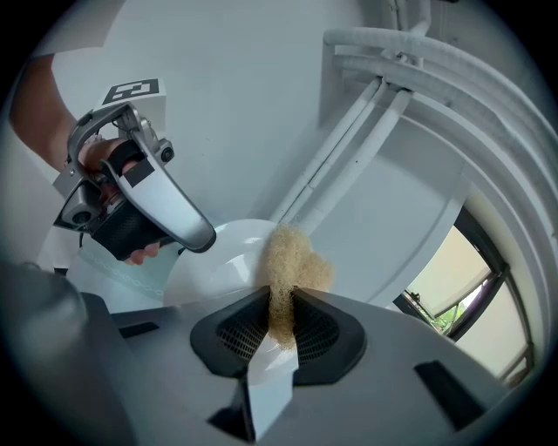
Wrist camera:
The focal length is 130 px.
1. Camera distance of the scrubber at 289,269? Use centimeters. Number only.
10.6
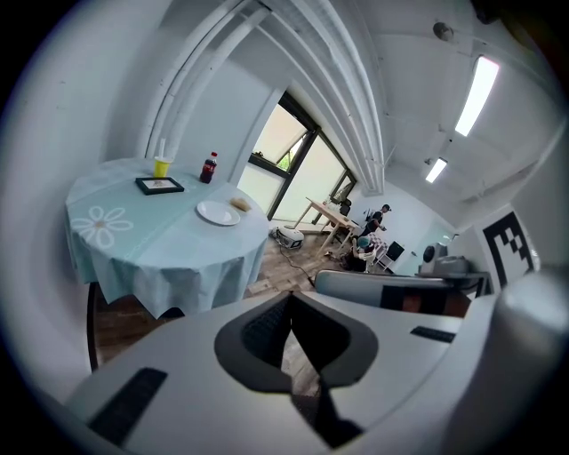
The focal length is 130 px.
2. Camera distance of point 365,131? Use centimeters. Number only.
144.3
